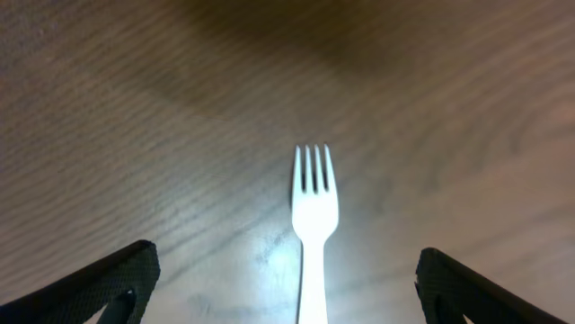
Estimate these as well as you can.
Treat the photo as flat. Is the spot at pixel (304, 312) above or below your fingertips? The spot at pixel (304, 312) appears below the fingertips in the photo.
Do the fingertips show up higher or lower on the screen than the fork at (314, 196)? The fingertips are lower in the 2D image.
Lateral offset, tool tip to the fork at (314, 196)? That's 1.7 centimetres to the right.
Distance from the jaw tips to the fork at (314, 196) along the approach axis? 7.0 centimetres forward.
